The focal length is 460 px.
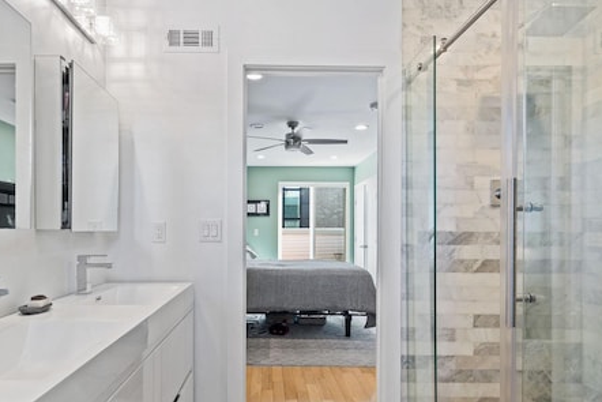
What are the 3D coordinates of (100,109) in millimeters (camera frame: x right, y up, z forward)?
(-955, 430, 2153)

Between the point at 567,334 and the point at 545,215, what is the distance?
37cm

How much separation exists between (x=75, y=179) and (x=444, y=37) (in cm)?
204

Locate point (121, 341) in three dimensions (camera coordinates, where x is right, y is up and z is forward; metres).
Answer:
(-0.47, -0.37, 1.15)

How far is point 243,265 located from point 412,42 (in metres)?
1.51

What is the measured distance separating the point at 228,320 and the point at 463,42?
1853 millimetres

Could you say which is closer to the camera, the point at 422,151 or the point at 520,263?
the point at 520,263

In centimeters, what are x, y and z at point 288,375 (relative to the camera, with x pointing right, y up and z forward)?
(-10, -135, 345)

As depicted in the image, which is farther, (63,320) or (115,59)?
(115,59)

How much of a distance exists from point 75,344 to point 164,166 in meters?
1.28

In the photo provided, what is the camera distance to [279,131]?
231 inches

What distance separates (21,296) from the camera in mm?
1595

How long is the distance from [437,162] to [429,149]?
0.28 ft

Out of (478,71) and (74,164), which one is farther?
(478,71)

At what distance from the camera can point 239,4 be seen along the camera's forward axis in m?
2.51

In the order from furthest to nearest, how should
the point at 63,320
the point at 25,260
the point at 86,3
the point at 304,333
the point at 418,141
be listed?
the point at 304,333, the point at 418,141, the point at 86,3, the point at 25,260, the point at 63,320

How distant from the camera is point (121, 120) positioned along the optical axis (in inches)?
96.3

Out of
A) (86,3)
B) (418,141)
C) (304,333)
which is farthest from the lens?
(304,333)

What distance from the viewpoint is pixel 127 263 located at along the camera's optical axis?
2392 millimetres

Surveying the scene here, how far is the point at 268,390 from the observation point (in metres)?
3.11

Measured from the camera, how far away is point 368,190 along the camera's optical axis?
25.6 ft

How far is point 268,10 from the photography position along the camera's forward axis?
253cm

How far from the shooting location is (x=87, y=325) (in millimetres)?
1355
